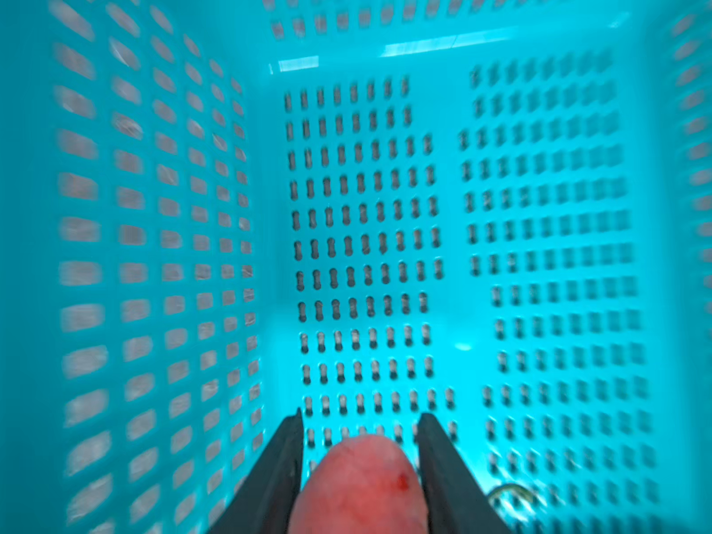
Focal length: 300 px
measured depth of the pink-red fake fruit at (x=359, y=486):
7cm.
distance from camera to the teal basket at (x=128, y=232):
9cm.
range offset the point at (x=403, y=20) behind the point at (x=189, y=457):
4cm.
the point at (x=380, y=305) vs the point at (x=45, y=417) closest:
The point at (x=45, y=417).
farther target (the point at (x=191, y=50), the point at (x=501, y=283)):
The point at (x=501, y=283).
